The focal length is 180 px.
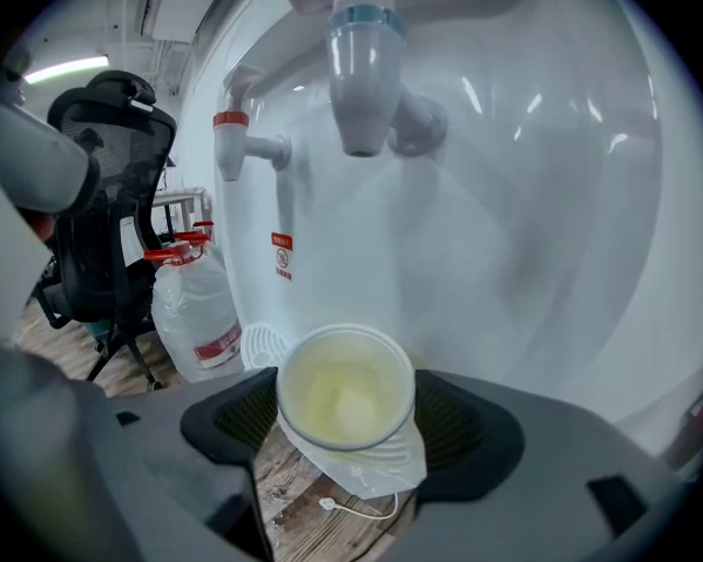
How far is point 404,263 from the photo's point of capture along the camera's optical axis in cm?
8.7

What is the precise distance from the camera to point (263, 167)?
0.132m

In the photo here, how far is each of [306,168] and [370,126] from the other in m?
0.087

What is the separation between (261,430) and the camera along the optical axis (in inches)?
2.55

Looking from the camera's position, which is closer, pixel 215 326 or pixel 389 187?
pixel 389 187

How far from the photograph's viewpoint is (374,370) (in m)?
0.088

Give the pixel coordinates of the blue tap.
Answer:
(363, 81)

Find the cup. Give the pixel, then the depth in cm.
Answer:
(346, 392), 8.8 cm

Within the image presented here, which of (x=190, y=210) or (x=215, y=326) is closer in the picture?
(x=215, y=326)

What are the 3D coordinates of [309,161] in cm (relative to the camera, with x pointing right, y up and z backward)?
(-2.8, 8.0, -10.3)

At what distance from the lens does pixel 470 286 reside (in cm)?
7.0

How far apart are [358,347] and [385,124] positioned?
0.095 m

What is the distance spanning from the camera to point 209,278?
0.402 m

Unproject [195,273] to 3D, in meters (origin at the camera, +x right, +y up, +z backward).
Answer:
(-0.400, 0.017, -0.365)

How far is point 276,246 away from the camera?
0.507 ft

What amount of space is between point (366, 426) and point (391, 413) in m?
0.015

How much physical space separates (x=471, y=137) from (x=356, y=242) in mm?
75

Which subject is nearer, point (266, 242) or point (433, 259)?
point (433, 259)

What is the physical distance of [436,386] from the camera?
6.6cm
